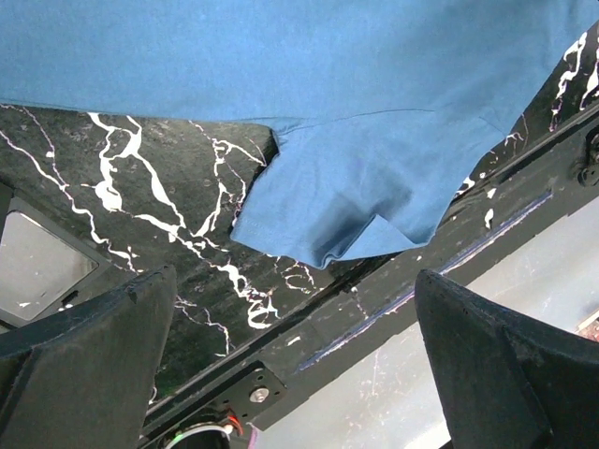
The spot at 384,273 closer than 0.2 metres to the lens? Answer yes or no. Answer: no
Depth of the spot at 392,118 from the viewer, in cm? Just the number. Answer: 28.7
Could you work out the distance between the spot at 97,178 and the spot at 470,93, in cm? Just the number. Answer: 27.0
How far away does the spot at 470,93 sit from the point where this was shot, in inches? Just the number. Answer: 12.2
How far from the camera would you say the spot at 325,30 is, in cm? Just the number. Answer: 23.6
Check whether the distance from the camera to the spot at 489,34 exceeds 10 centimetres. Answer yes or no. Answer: yes
